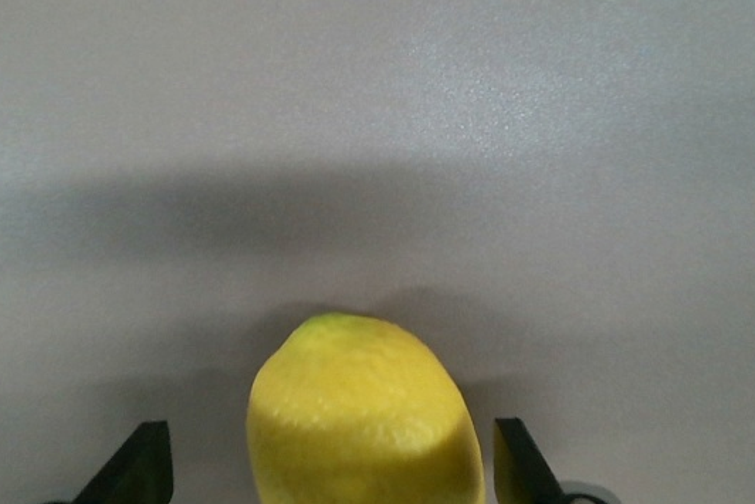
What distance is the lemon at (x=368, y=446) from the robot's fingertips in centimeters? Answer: about 2.9 cm
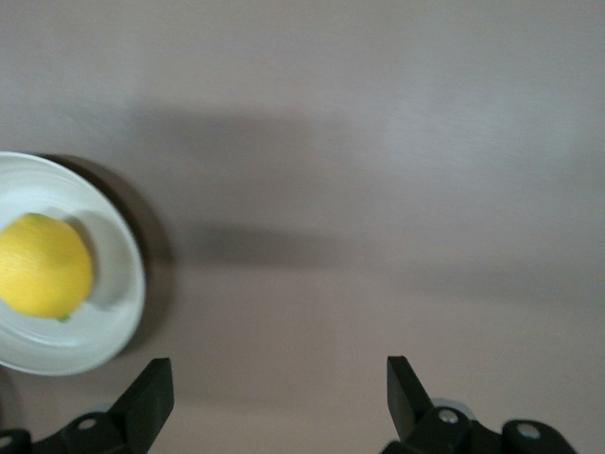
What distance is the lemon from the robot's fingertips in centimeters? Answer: about 21.3 cm
